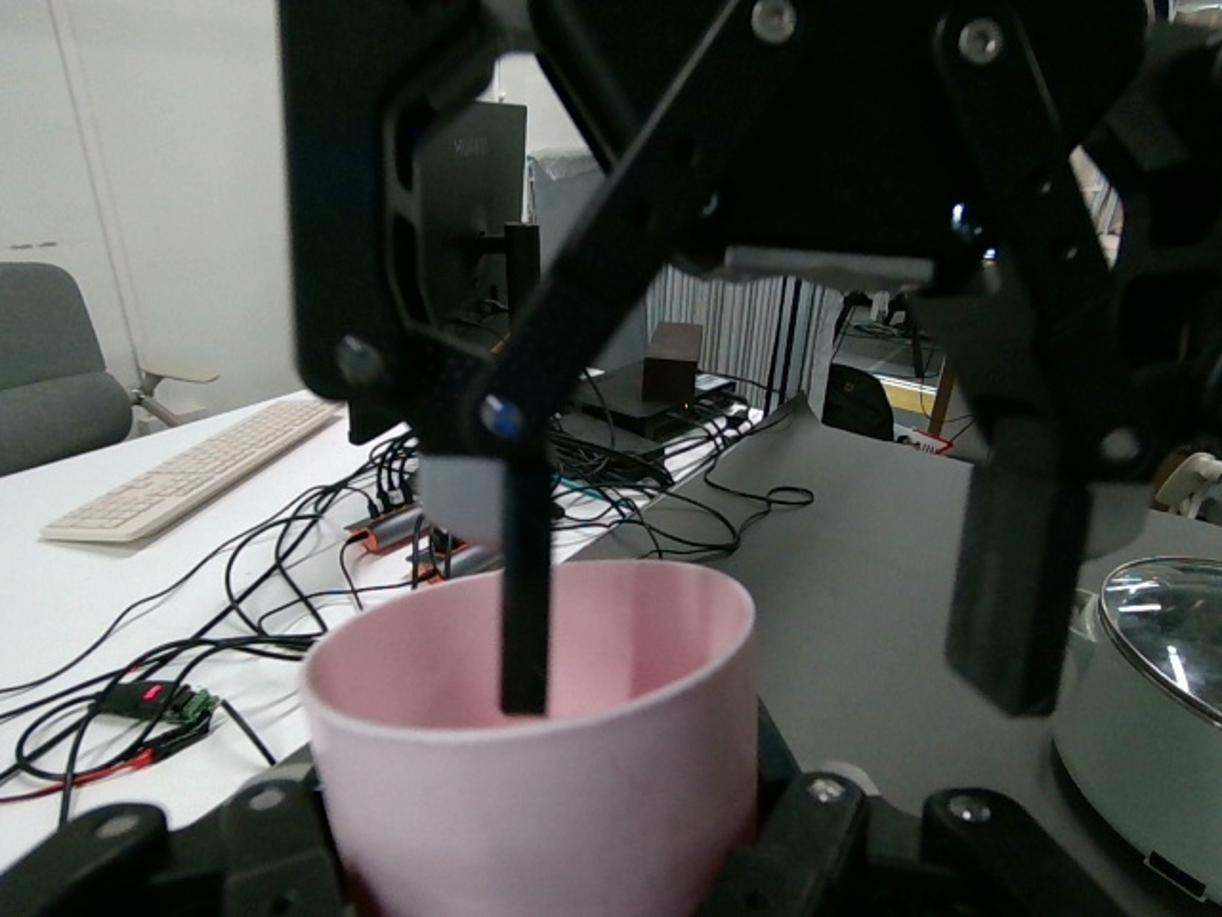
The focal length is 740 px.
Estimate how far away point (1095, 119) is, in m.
0.117
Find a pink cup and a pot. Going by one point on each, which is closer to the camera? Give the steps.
Pink cup: at (608, 807), depth ≈ 9.2 cm
Pot: at (1138, 721), depth ≈ 47.9 cm
Compare the depths: 9.2 < 47.9
Closer: pink cup
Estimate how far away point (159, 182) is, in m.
1.938
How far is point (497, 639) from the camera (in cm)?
13.5
